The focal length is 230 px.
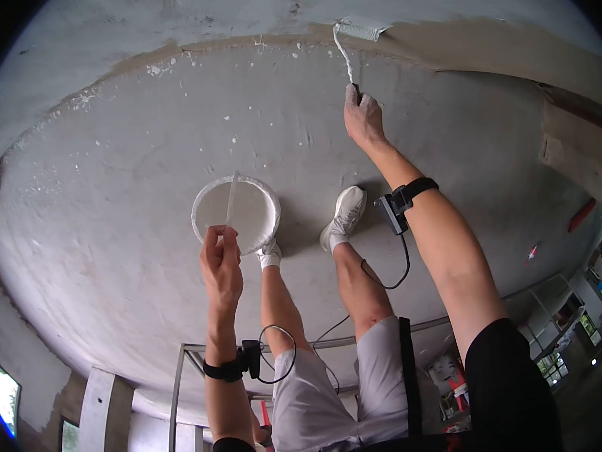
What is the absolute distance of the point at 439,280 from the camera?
259 millimetres

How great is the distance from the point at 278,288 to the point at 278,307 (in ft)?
0.273

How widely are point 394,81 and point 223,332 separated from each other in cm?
87.8

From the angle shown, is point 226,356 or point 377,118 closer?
point 226,356

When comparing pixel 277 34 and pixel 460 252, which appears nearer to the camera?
pixel 460 252

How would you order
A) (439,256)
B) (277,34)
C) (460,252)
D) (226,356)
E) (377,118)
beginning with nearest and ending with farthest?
(460,252)
(439,256)
(226,356)
(377,118)
(277,34)

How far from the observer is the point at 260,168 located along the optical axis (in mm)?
785

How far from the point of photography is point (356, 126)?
0.358 meters

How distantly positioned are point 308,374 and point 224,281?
1.084 ft

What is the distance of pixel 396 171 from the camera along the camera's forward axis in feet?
1.056

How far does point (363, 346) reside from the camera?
452 mm

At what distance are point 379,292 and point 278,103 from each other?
653 millimetres

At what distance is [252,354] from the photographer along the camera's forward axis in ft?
1.147

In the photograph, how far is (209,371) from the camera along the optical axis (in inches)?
11.56

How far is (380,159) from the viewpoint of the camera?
34.3cm

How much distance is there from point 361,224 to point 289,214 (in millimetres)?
332

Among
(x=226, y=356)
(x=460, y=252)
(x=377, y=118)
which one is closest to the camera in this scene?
(x=460, y=252)

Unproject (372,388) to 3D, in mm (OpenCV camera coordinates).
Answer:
(152, 347, 390)

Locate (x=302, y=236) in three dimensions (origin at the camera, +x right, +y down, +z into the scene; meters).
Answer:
(0.008, 0.045, 0.970)

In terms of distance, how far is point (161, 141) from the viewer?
678 mm

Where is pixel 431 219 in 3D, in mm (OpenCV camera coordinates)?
(172, -10, 272)

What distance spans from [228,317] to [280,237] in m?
0.679
